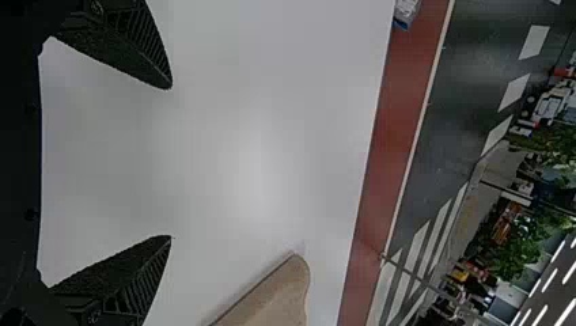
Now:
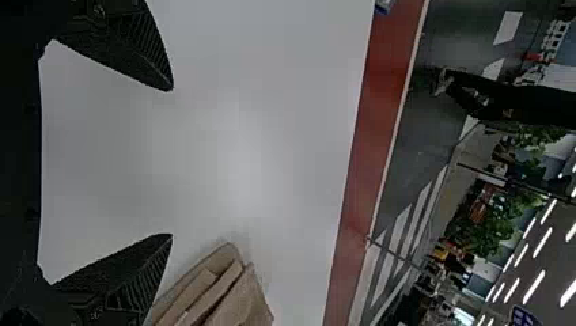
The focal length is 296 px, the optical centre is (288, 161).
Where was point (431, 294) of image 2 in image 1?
[450, 317]
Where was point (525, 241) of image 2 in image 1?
[553, 265]
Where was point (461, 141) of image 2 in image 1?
[482, 158]
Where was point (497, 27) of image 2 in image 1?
[523, 42]
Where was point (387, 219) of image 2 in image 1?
[404, 237]
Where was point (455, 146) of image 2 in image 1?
[476, 163]
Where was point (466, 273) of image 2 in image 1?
[488, 296]
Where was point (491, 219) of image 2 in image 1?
[515, 240]
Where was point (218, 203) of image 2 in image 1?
[219, 227]
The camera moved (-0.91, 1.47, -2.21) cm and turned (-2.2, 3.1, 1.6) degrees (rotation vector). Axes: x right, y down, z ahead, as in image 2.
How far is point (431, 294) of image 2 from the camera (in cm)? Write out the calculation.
Same point in image 1: (450, 317)
Lens distortion: small
Without the rotation = (450, 317) rotated by (2.2, -3.1, -1.6) degrees = (431, 295)
Parallax in y = 295 - 294 = 1 px, too small to triangulate
Estimated depth ~ 738.8 cm
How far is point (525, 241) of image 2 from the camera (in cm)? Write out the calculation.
Same point in image 1: (553, 265)
Lens distortion: small
Without the rotation = (553, 265) rotated by (2.2, -3.1, -1.6) degrees = (525, 241)
Parallax in x = 525 - 525 = 0 px, too small to triangulate
Estimated depth ~ 837.9 cm
